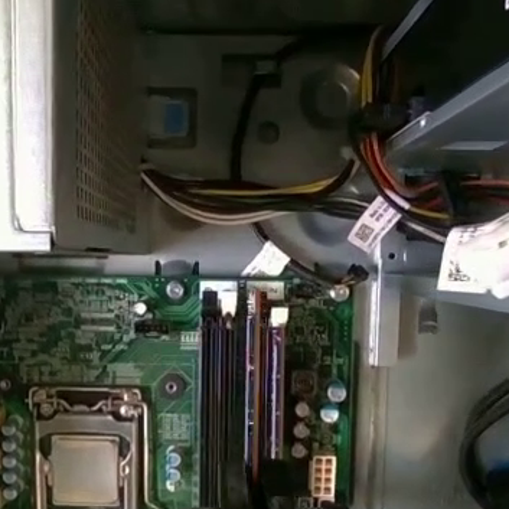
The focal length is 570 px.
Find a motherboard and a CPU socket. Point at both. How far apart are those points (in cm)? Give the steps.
Motherboard: pixel (3, 414), depth ~ 25.5 cm
CPU socket: pixel (90, 428), depth ~ 25.3 cm
Gap across the image ~ 4.0 cm
Depth gap = 25.5 - 25.3 = 0.2 cm
Total distance = sqrt(gap across the image**2 + depth gap**2) = sqrt(4.0**2 + 0.2**2) = 4.0 cm
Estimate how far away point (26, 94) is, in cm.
10.6
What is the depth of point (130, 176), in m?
0.209
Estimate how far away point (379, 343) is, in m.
0.257
